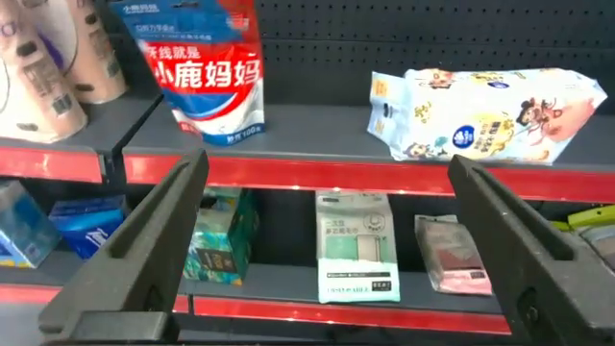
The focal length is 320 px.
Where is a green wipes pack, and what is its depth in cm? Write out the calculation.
Location: (357, 259)
Edges: (318, 247), (394, 245)
Span in the image = √((394 − 318)² + (247 − 245)²) = 76 px
True span ≈ 16.9 cm
Distance = focal length × true span ÷ span in the image = 320 × 16.9 ÷ 76 = 71.2 cm
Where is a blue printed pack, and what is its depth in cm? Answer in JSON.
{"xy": [195, 35], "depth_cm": 36.8}
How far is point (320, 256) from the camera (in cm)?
71.2
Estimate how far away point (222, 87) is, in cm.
40.4
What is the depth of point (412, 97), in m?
0.358
